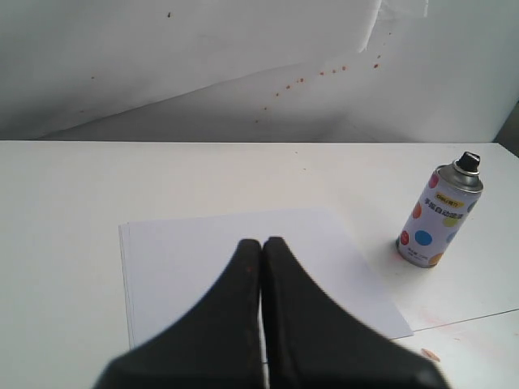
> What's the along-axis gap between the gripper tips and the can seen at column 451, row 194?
13.6 in.
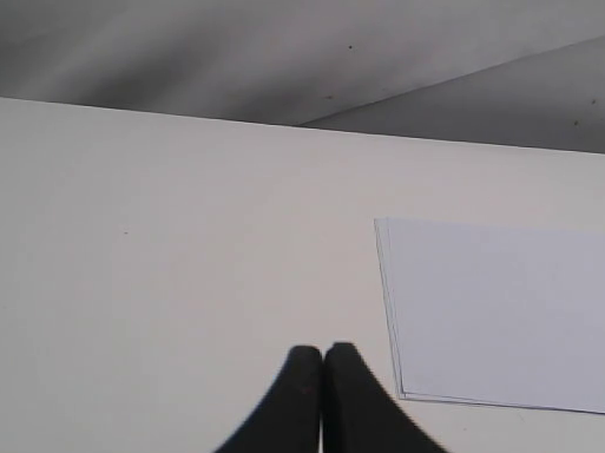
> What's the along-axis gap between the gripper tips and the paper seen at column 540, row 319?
10.9 in.
